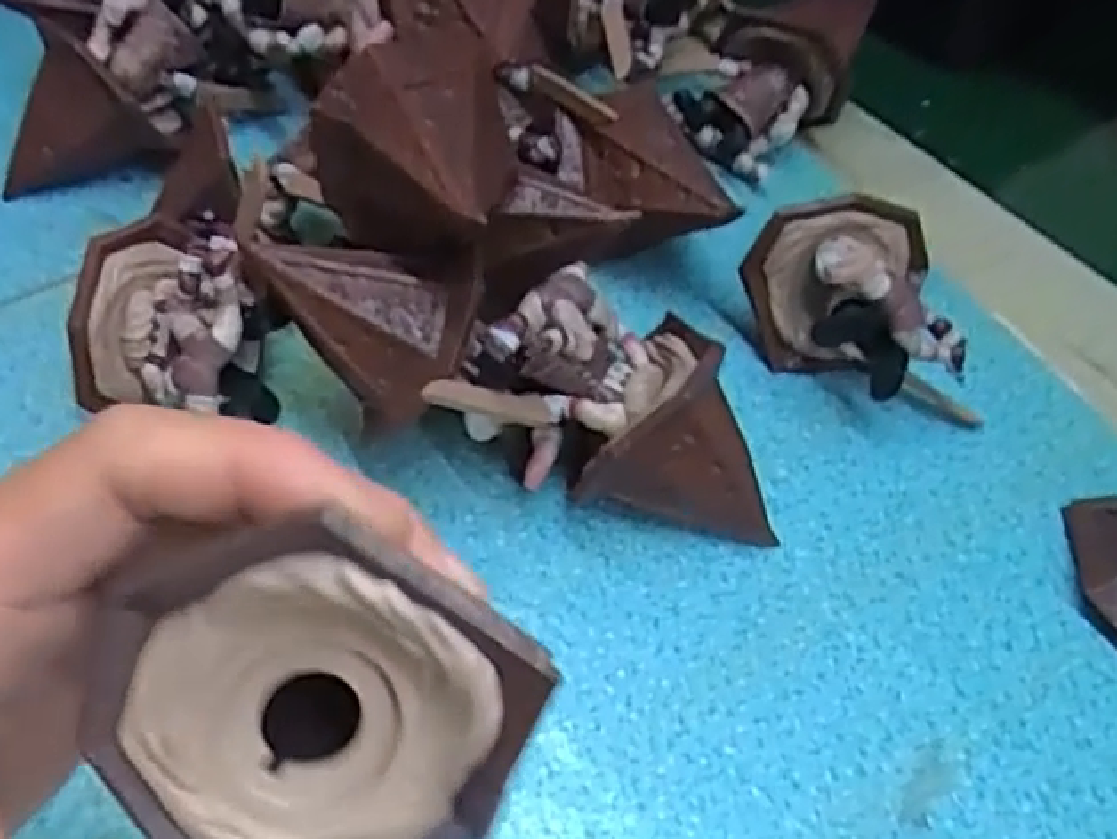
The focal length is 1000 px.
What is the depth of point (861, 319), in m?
0.31
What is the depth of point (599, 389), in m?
0.28
